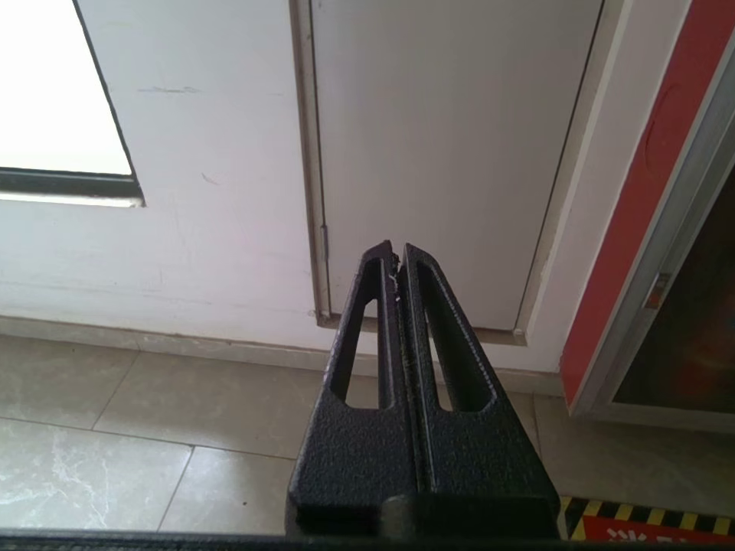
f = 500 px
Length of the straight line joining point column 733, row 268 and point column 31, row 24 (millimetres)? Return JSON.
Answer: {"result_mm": 1442}
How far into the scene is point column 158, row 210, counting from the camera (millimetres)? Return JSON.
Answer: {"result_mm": 1203}
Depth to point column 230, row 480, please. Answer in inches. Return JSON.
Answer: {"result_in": 49.0}
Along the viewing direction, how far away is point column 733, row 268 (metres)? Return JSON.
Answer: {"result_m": 0.876}
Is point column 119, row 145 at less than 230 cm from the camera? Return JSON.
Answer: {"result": true}
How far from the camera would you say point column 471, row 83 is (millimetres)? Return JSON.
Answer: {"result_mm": 939}
